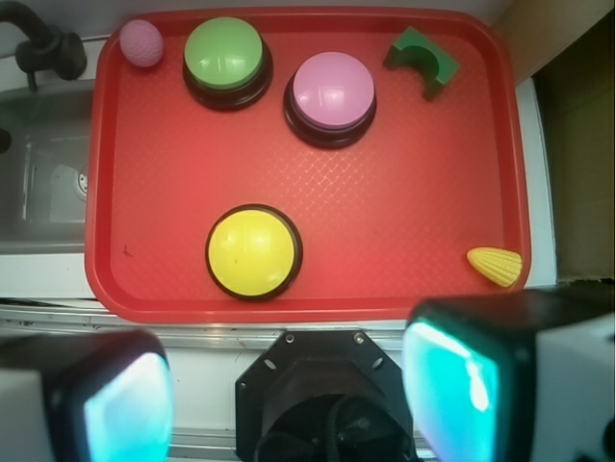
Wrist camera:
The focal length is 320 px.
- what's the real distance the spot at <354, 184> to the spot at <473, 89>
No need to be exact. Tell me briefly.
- Just about 6 in.
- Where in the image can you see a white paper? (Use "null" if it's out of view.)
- null
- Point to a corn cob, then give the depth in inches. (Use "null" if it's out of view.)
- <495, 267>, 11 in
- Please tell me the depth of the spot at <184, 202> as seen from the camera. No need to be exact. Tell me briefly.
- 12 in, roughly.
